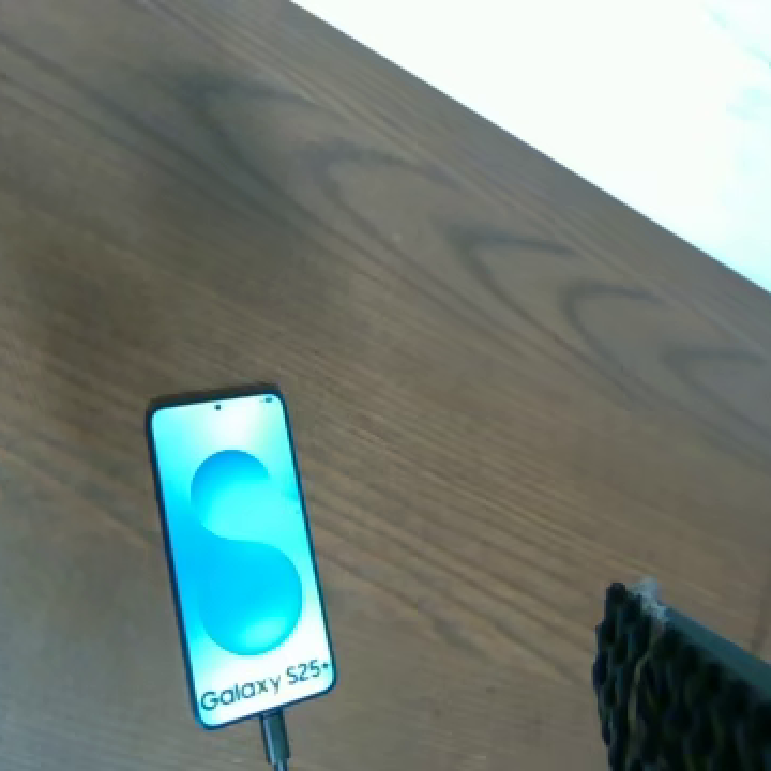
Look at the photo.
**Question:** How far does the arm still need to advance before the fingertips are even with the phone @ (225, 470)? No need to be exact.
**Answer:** It's 23 centimeters.

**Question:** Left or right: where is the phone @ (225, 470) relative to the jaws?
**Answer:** Left, judging by the image.

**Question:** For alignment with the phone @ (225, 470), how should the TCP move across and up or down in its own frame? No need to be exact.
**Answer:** Move the gripper 3 centimeters to the left and 12 centimeters down.

